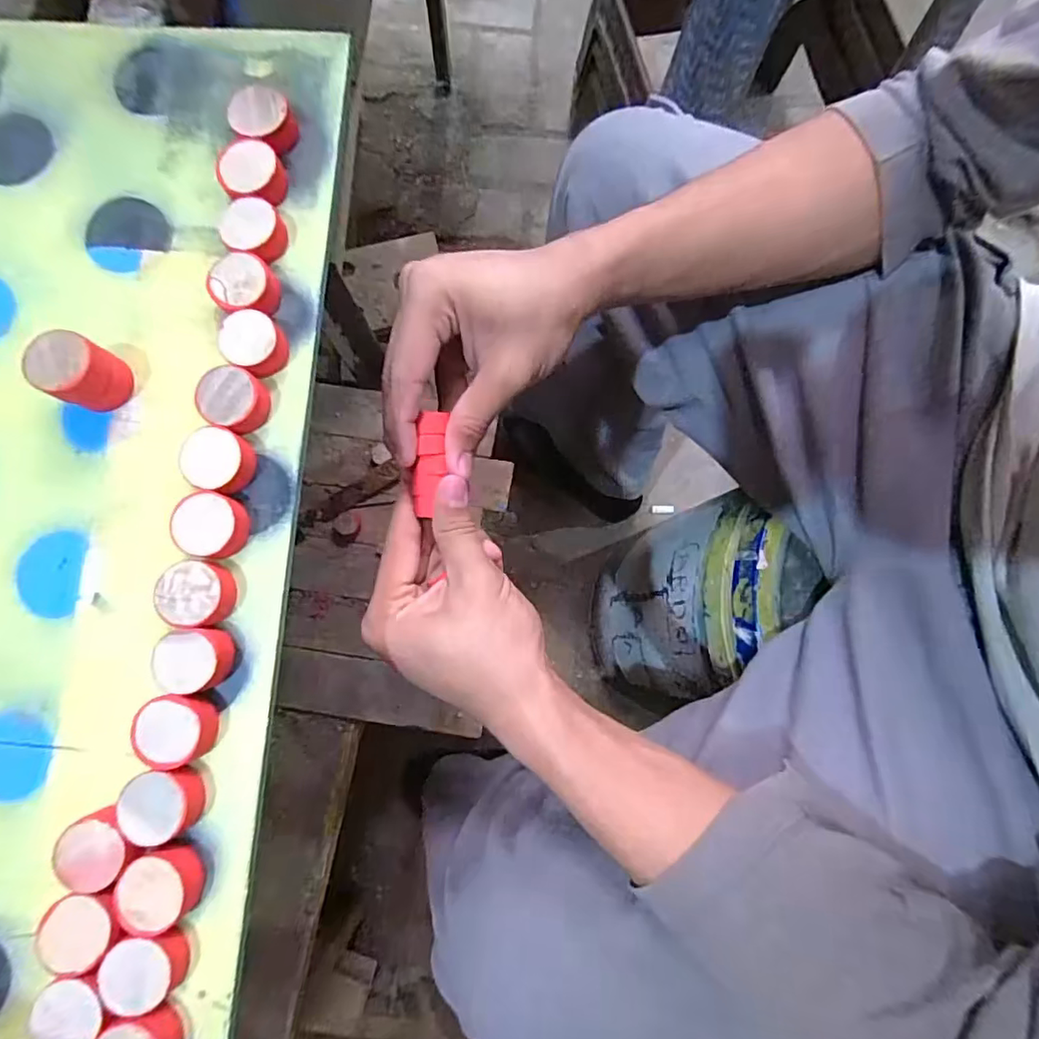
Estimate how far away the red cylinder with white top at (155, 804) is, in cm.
18.0
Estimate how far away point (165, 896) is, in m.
0.170
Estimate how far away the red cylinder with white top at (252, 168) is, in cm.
21.0
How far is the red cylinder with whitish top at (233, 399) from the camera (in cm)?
19.8
